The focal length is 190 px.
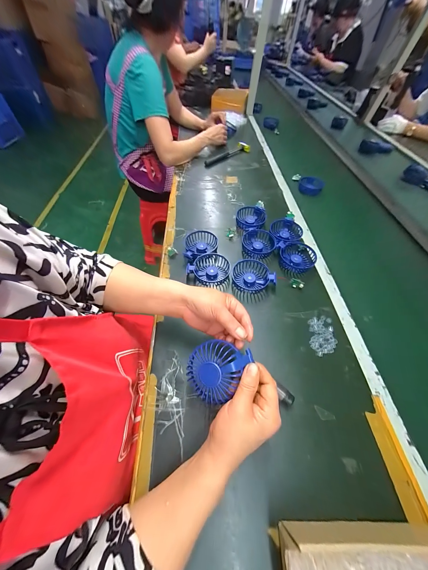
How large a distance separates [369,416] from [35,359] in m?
0.483

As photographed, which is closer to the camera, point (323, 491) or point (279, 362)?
point (323, 491)

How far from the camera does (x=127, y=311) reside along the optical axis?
0.354 metres

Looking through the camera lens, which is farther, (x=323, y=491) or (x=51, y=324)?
(x=323, y=491)

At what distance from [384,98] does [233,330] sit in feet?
5.432

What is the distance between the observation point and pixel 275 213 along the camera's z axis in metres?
0.659

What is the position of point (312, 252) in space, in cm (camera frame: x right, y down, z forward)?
(25.5, -8.4, 49.9)

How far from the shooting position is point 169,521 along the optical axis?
20.8cm

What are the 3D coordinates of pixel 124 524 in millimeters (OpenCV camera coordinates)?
(-103, 275, 221)

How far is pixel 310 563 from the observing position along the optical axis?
0.754 ft

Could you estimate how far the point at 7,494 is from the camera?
167mm

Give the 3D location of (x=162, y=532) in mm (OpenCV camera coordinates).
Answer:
(-54, 264, 205)

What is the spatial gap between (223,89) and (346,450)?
155.5cm

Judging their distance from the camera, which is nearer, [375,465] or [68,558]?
[68,558]

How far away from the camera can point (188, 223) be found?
591mm

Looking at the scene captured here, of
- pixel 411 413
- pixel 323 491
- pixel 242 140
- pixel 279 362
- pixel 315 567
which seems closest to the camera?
pixel 315 567

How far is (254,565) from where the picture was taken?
23.8 cm

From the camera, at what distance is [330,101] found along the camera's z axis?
1.331 metres

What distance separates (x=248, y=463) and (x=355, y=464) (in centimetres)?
15.8

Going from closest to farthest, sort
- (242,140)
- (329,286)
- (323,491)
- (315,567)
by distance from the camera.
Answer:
(315,567) → (323,491) → (329,286) → (242,140)

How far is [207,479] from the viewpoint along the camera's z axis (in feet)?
0.723

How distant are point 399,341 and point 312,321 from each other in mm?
453

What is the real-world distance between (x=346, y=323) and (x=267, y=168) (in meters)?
0.645
